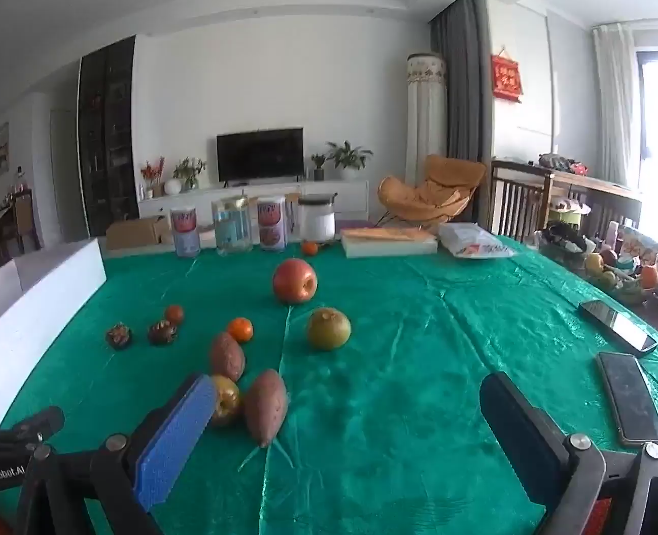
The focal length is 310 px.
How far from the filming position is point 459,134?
251.8cm

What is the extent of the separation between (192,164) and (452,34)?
2957 mm

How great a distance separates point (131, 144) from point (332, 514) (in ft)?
11.717

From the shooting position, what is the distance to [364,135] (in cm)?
300.8

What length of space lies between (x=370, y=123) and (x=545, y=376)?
313.9cm

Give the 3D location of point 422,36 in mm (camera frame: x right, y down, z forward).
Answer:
(1023, -2680, 2763)

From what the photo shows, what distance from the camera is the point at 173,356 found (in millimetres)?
383

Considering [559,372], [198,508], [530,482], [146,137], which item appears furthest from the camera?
[146,137]

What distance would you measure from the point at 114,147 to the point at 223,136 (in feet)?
4.210

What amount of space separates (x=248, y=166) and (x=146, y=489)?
3.160 meters

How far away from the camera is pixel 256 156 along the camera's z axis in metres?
2.921

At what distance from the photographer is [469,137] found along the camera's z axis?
240.0 cm

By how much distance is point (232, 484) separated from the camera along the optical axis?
0.689 ft

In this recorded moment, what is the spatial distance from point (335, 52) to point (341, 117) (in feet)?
2.559

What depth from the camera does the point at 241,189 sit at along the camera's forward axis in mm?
2952

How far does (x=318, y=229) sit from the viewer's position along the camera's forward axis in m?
0.732

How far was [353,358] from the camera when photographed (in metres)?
0.384

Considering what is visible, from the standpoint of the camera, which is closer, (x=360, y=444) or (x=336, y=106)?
(x=360, y=444)

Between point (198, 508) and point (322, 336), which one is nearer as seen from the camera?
point (198, 508)

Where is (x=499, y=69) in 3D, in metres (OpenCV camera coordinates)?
(1.483, -1.802, 2.085)

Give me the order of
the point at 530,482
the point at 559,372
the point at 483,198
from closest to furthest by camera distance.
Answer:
the point at 530,482
the point at 559,372
the point at 483,198

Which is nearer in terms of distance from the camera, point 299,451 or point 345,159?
point 299,451

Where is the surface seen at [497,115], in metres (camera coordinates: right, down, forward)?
(1.425, -1.341, 2.190)
